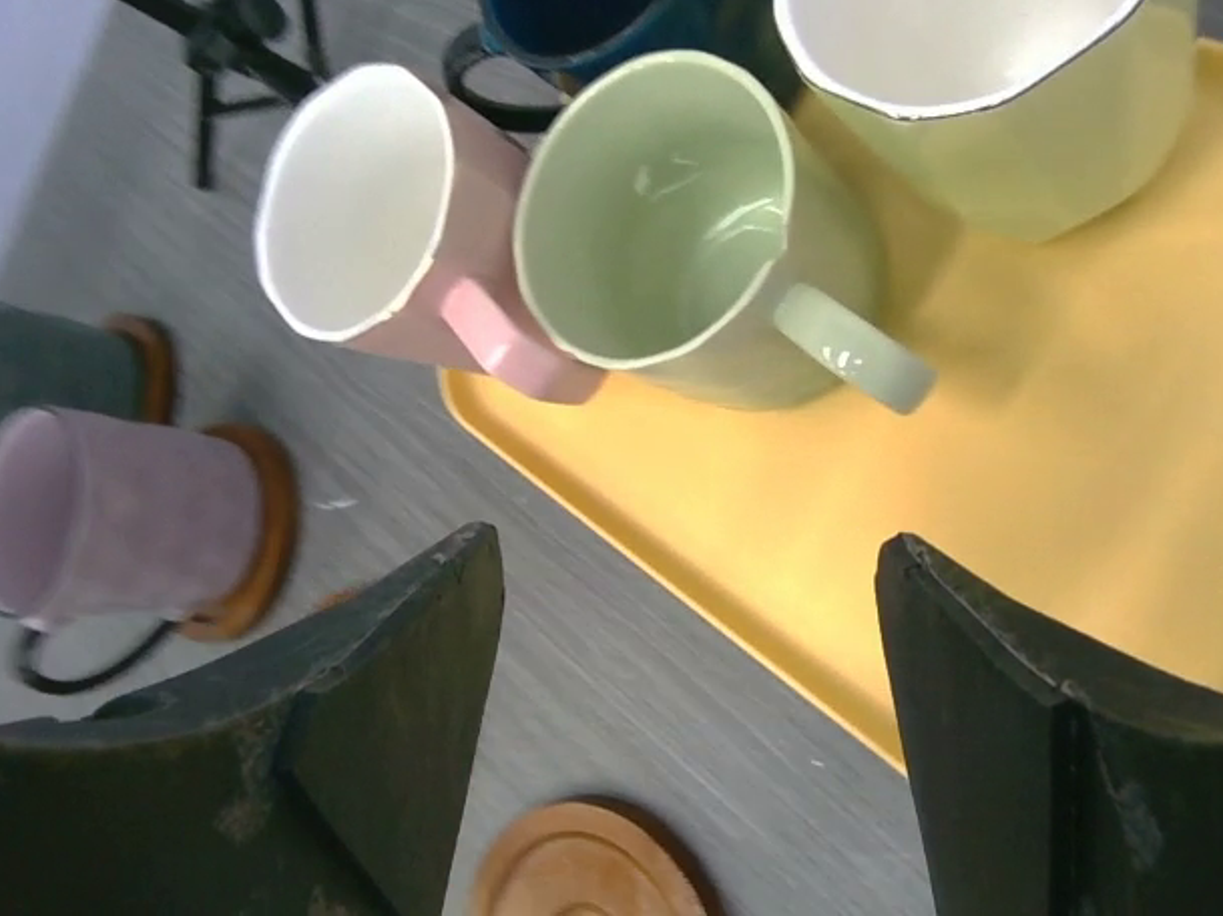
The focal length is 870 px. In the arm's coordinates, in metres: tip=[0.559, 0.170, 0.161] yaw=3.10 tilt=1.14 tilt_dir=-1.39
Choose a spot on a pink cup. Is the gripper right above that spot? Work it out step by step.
Pink cup: at (392, 171)
Where the gripper would land: (890, 589)
Offset right in the image ≈ -0.120 m
Offset up in the image ≈ 0.122 m
Image right, in the arm's axes = (cos(yaw), sin(yaw)) = (cos(3.10), sin(3.10)) = (-0.999, 0.042)
Image up, in the arm's axes = (-sin(yaw), cos(yaw)) = (-0.042, -0.999)
Move = offset right × image right + offset up × image up = -0.120 × (-0.999, 0.042) + 0.122 × (-0.042, -0.999) = (0.115, -0.127) m
Goal = tip + move = (0.559, 0.170) + (0.115, -0.127) = (0.674, 0.043) m
Distance to move = √(0.115² + (-0.127)²) = 0.171 m
Lined up (within 0.02 m)? 0.171 ≥ 0.02, so no
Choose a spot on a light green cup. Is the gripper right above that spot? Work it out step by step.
Light green cup: at (693, 232)
Where the gripper would land: (890, 589)
Offset right in the image ≈ -0.057 m
Offset up in the image ≈ 0.123 m
Image right, in the arm's axes = (cos(yaw), sin(yaw)) = (cos(3.10), sin(3.10)) = (-0.999, 0.042)
Image up, in the arm's axes = (-sin(yaw), cos(yaw)) = (-0.042, -0.999)
Move = offset right × image right + offset up × image up = -0.057 × (-0.999, 0.042) + 0.123 × (-0.042, -0.999) = (0.052, -0.125) m
Goal = tip + move = (0.559, 0.170) + (0.052, -0.125) = (0.611, 0.045) m
Distance to move = √(0.052² + (-0.125)²) = 0.135 m
Lined up (within 0.02 m)? 0.135 ≥ 0.02, so no
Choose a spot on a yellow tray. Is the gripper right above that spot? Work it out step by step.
Yellow tray: at (1207, 362)
Where the gripper would land: (890, 589)
Offset right in the image ≈ 0.093 m
Offset up in the image ≈ 0.058 m
Image right, in the arm's axes = (cos(yaw), sin(yaw)) = (cos(3.10), sin(3.10)) = (-0.999, 0.042)
Image up, in the arm's axes = (-sin(yaw), cos(yaw)) = (-0.042, -0.999)
Move = offset right × image right + offset up × image up = 0.093 × (-0.999, 0.042) + 0.058 × (-0.042, -0.999) = (-0.095, -0.054) m
Goal = tip + move = (0.559, 0.170) + (-0.095, -0.054) = (0.464, 0.116) m
Distance to move = √((-0.095)² + (-0.054)²) = 0.109 m
Lined up (within 0.02 m)? 0.109 ≥ 0.02, so no
